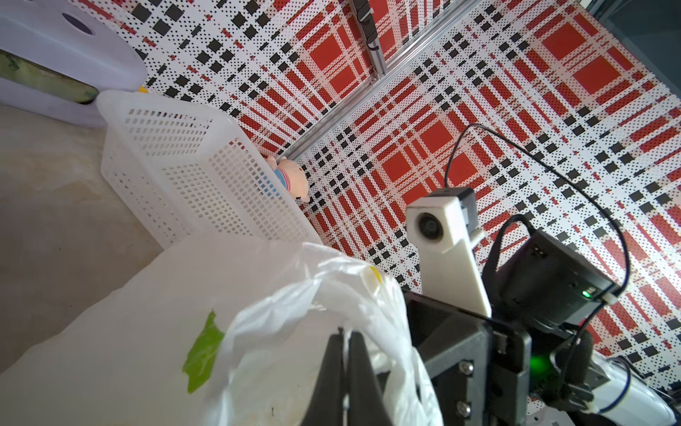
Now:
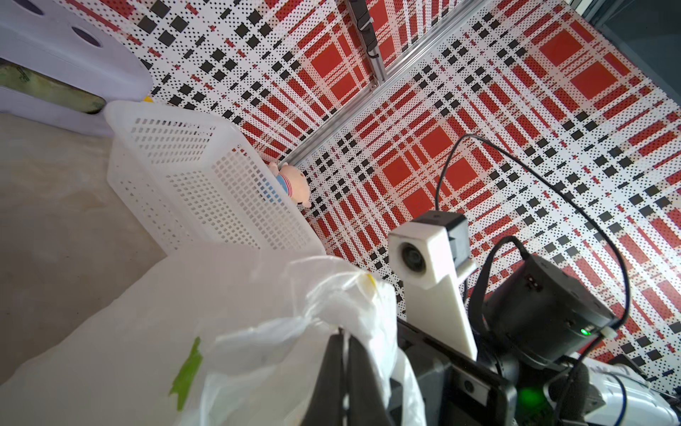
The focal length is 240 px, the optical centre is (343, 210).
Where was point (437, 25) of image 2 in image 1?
[438, 17]
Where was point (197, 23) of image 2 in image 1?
[192, 12]
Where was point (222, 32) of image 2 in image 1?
[218, 22]
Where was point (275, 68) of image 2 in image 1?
[273, 60]
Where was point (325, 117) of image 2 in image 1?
[324, 111]
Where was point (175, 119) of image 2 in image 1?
[170, 110]
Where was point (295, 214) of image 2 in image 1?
[293, 209]
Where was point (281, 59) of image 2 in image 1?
[279, 51]
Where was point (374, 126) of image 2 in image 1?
[374, 120]
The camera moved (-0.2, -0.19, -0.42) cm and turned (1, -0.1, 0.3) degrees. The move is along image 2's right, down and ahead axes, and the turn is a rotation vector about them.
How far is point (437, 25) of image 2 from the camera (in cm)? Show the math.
Match in image 1: (438, 17)
Lens distortion: small, but non-square pixels can throw off triangulation
Estimated depth ≈ 70.8 cm
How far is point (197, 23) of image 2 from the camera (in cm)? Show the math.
Match in image 1: (192, 12)
Lens distortion: small, but non-square pixels can throw off triangulation
Estimated depth ≈ 42.0 cm
